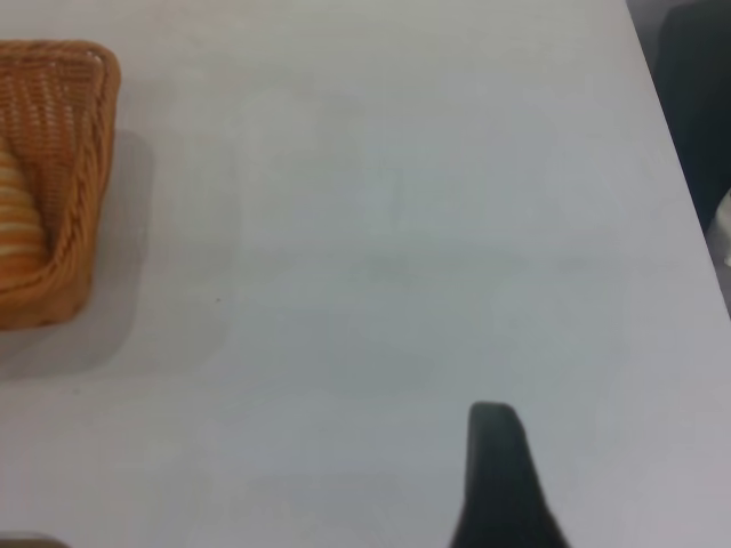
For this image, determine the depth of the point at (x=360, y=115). Looks like 560 mm.
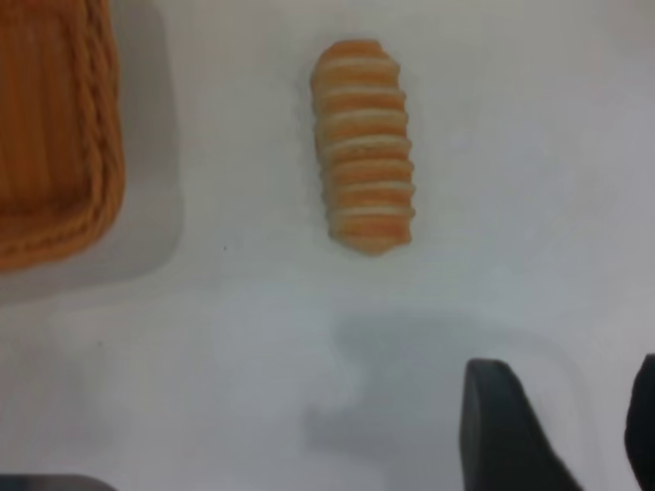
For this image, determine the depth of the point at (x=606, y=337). Looks like 430 mm.
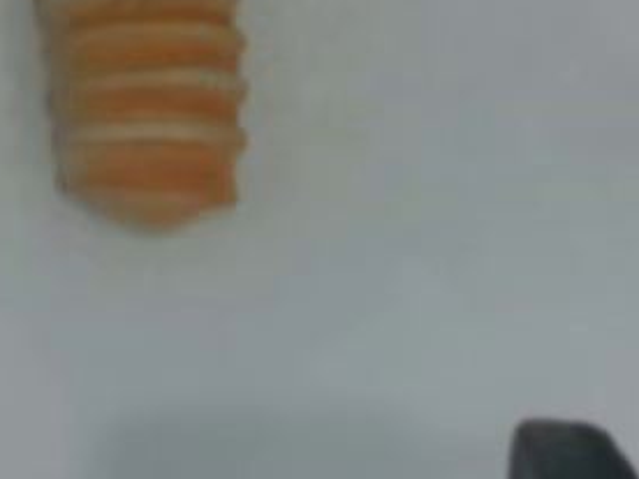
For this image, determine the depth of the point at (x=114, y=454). Looks like 426 mm.
